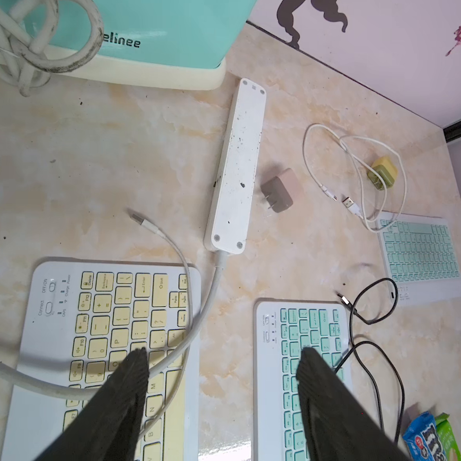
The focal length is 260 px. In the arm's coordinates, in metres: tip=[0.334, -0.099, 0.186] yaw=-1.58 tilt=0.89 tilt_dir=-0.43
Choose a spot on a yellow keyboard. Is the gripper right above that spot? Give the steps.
Yellow keyboard: pixel (116, 312)
Going straight down, the gripper lands at: (136, 332)
Error right in the image ≈ -0.019 m
Error up in the image ≈ 0.017 m
Image right, in the arm's axes = (cos(yaw), sin(yaw)) = (cos(-1.58), sin(-1.58)) = (-0.009, -1.000)
Image up, in the arm's axes = (-sin(yaw), cos(yaw)) = (1.000, -0.009)
Move = error right × image right + error up × image up = -0.019 × (-0.009, -1.000) + 0.017 × (1.000, -0.009) = (0.017, 0.019) m
New position = tip + move = (0.334, -0.099) + (0.017, 0.019) = (0.351, -0.080) m
Length of the move = √(0.017² + 0.019²) = 0.025 m
Lined up (within 0.02 m)? 0.025 ≥ 0.02, so no
